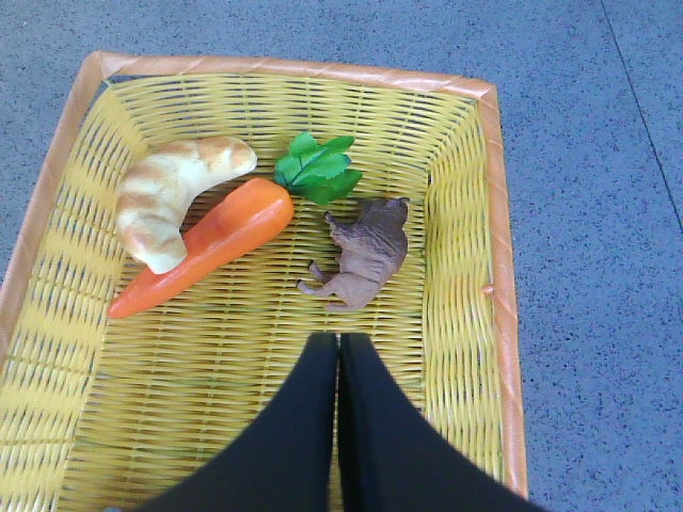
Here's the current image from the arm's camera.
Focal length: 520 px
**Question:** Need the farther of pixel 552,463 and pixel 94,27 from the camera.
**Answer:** pixel 94,27

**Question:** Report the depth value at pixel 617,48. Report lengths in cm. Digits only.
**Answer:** 47.3

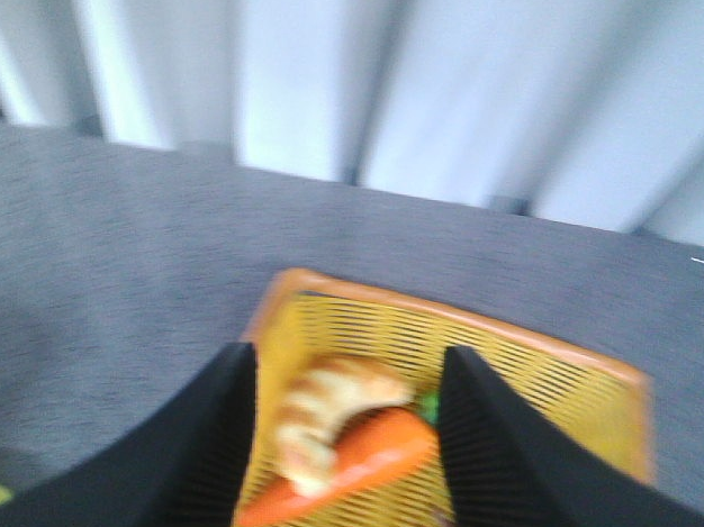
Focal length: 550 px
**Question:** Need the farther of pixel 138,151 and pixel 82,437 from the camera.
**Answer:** pixel 138,151

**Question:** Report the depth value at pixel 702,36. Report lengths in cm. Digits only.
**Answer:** 37.9

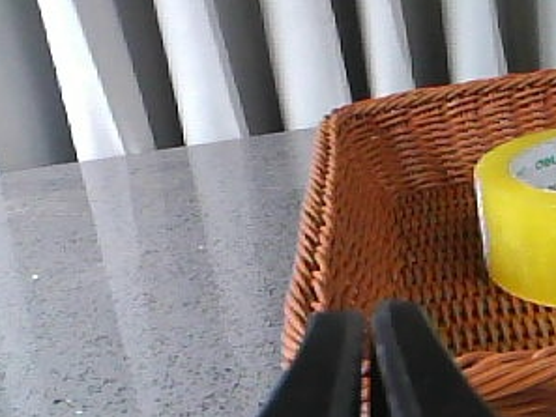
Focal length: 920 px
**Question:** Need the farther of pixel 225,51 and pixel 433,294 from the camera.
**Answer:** pixel 225,51

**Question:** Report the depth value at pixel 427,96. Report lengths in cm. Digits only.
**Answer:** 55.6

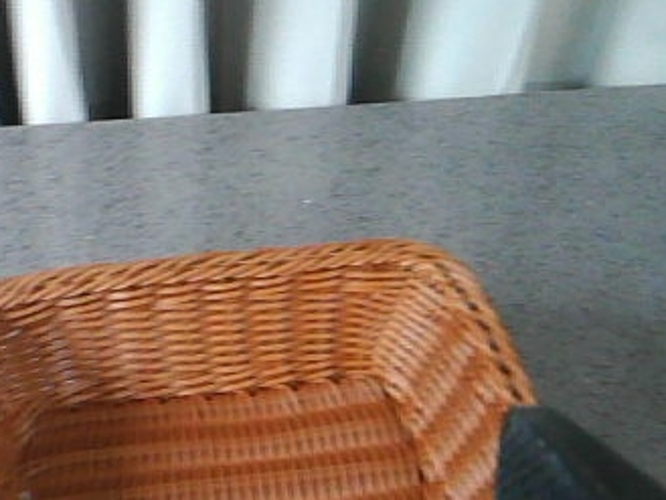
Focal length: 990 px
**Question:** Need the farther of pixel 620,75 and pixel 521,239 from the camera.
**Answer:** pixel 620,75

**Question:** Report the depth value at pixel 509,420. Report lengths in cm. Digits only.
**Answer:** 11.2

